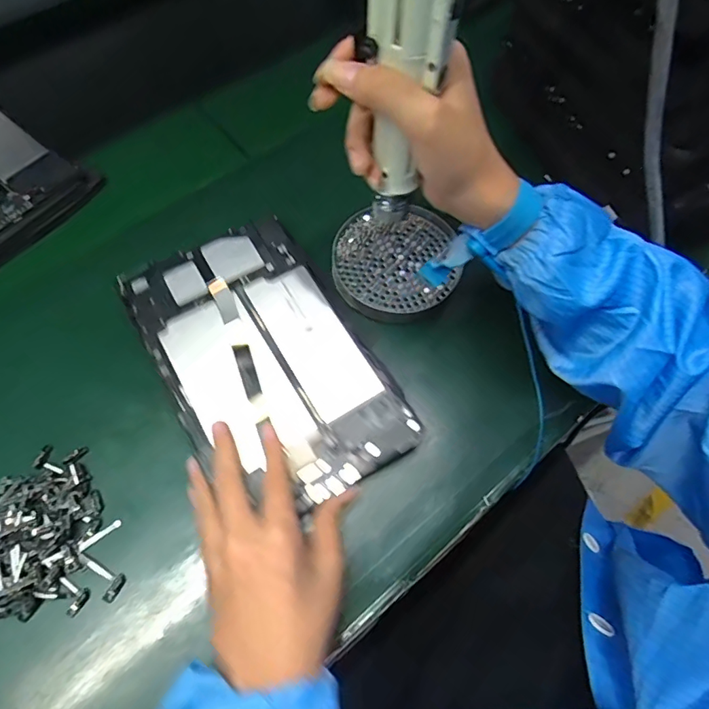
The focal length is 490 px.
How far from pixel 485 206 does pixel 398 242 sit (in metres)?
0.148

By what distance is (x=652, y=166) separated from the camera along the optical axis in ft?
0.987

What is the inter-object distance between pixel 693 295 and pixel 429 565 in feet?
0.846

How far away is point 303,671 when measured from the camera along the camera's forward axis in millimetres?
268

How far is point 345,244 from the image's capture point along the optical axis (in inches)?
17.61

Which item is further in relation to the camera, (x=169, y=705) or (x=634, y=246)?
(x=634, y=246)

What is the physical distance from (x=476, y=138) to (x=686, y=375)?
0.204 meters

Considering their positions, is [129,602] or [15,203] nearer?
[129,602]

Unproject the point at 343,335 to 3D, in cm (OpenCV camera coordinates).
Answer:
(-0.9, -1.6, 39.7)

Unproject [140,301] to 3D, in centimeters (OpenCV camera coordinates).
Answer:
(-17.5, -4.4, 40.0)

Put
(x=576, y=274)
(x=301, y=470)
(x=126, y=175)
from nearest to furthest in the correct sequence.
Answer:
(x=576, y=274) < (x=301, y=470) < (x=126, y=175)

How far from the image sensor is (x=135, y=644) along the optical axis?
33.1 cm

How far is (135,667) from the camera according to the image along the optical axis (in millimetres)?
327

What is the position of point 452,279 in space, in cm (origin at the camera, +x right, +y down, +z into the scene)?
(8.7, -6.6, 43.4)

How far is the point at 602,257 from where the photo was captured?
1.074ft

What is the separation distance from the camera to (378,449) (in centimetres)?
35.6

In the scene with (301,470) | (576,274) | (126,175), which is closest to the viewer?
(576,274)

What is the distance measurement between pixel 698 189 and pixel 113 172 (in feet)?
1.761

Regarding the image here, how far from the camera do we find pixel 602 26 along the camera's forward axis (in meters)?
0.380

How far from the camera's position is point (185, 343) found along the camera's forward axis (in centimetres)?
38.9

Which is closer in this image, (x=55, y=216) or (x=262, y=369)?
(x=262, y=369)

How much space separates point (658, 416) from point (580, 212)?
0.154m

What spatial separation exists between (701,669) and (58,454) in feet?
1.399
